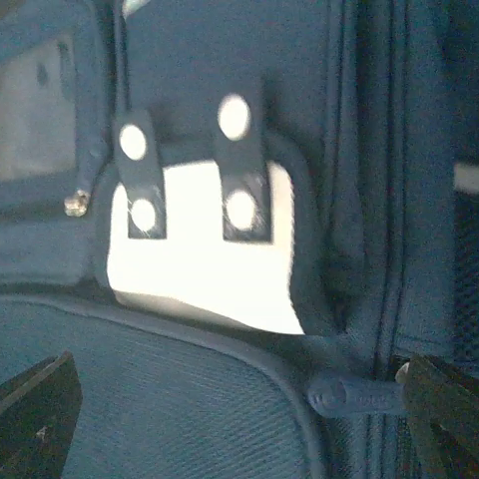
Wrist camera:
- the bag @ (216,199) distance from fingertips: 82 millimeters
